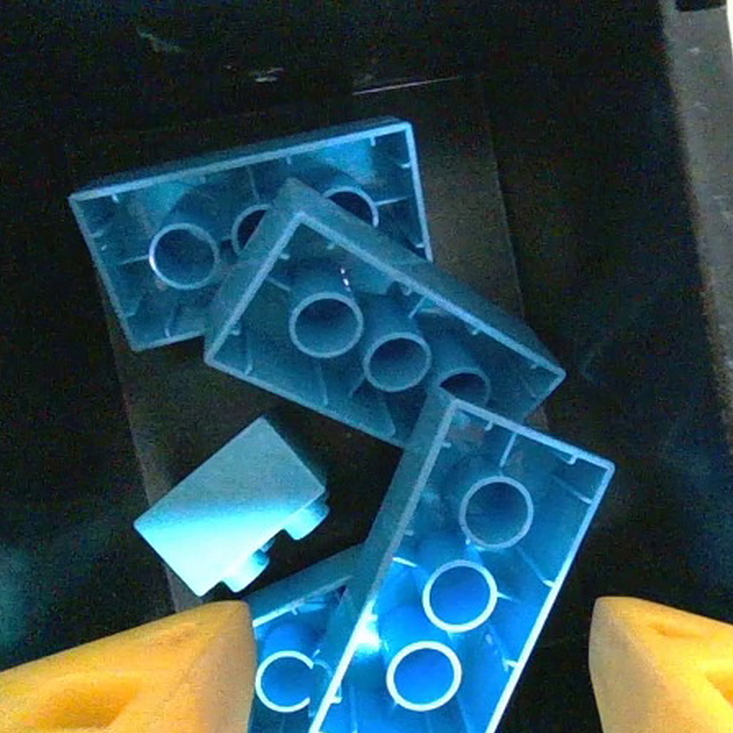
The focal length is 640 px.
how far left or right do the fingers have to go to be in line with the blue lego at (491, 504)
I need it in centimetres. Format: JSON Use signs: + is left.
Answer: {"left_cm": -1.3}
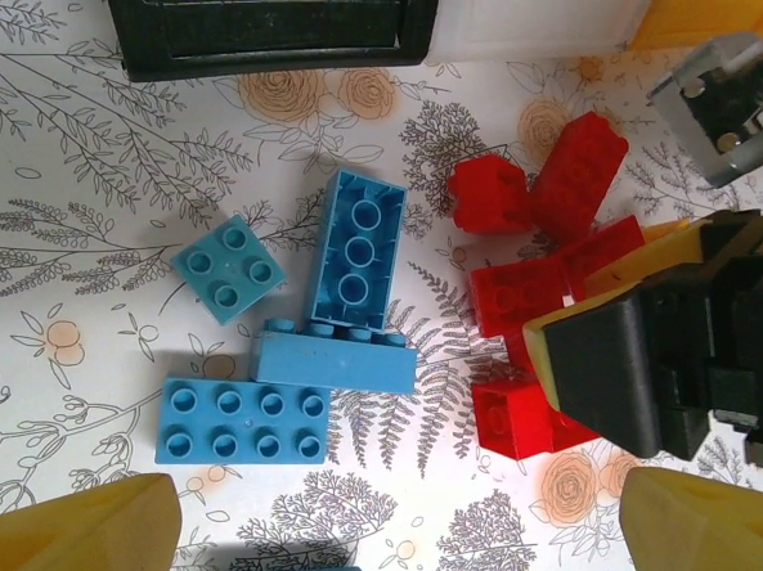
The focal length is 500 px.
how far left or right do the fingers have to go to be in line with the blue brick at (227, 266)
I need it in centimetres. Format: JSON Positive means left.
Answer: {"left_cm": 6.5}
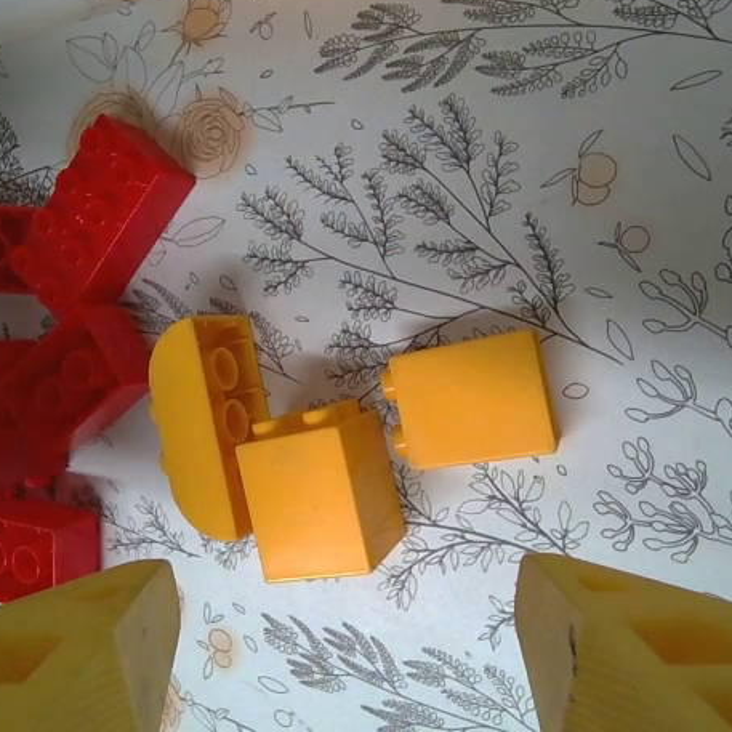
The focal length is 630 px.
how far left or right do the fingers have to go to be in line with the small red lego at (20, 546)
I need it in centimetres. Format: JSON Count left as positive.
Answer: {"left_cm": 11.2}
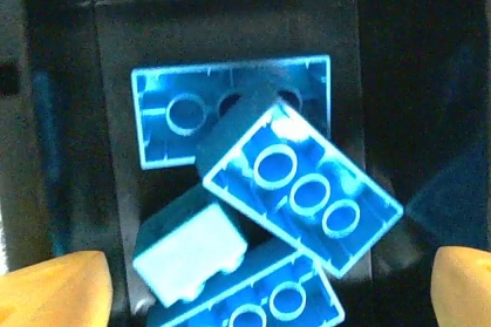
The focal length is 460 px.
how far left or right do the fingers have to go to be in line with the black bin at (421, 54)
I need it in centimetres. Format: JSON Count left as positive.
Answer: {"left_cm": -4.6}
